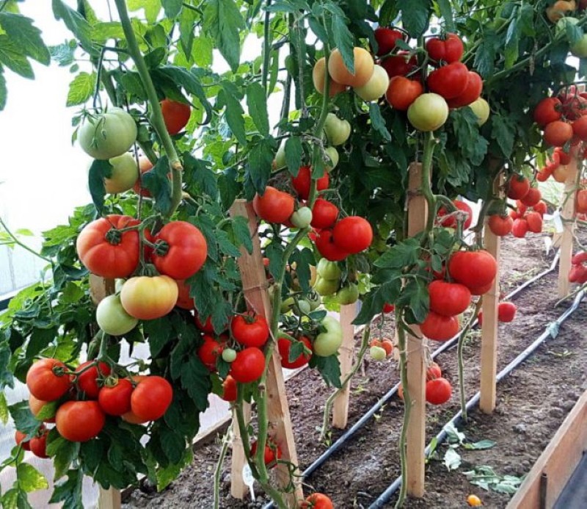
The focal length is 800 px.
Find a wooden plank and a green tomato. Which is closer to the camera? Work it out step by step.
Wooden plank: at (417, 354), depth ≈ 170.6 cm
Green tomato: at (107, 134), depth ≈ 96.7 cm
Compare the depths: 96.7 < 170.6
Closer: green tomato
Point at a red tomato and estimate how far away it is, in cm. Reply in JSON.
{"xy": [109, 247], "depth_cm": 100.2}
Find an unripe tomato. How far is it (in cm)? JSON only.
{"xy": [149, 296], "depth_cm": 99.2}
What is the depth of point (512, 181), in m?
1.857
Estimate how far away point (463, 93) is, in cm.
139.2
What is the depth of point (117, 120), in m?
0.977
